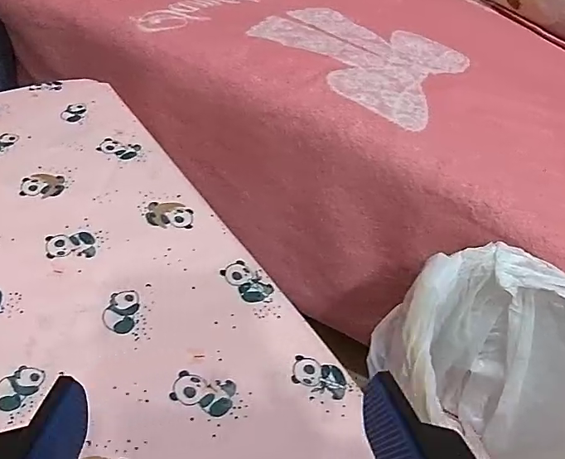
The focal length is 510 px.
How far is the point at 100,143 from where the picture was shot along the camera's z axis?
40.2 centimetres

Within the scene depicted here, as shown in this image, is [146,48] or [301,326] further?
[146,48]

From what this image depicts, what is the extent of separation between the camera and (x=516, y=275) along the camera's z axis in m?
0.384

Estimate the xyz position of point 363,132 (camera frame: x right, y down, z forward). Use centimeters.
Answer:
(7.1, -8.4, 43.6)

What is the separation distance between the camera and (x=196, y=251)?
1.121 feet

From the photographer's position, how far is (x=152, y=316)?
29.6 centimetres

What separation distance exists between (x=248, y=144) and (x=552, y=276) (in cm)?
30.1

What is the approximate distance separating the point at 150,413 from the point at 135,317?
2.51 inches

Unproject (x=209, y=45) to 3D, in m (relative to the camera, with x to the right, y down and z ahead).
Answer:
(-0.069, -0.183, 0.478)

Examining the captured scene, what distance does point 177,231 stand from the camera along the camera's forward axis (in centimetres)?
35.0

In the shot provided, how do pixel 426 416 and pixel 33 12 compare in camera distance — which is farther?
pixel 33 12

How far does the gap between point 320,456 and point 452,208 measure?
248 mm

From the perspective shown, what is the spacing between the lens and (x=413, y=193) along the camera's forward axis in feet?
1.407

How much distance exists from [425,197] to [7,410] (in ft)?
1.160

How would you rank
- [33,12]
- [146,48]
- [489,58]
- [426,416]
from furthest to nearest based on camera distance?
[489,58] → [33,12] → [146,48] → [426,416]

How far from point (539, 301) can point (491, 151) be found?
15.5 cm

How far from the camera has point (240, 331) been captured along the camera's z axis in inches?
11.96

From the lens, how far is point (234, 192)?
1.701ft

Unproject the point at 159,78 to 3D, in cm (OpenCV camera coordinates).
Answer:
(-12.2, -15.5, 49.1)

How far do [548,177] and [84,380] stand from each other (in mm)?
450

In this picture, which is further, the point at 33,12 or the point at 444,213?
the point at 33,12

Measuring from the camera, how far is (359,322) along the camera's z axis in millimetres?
515

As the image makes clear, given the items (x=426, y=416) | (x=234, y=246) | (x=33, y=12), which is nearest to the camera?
(x=426, y=416)
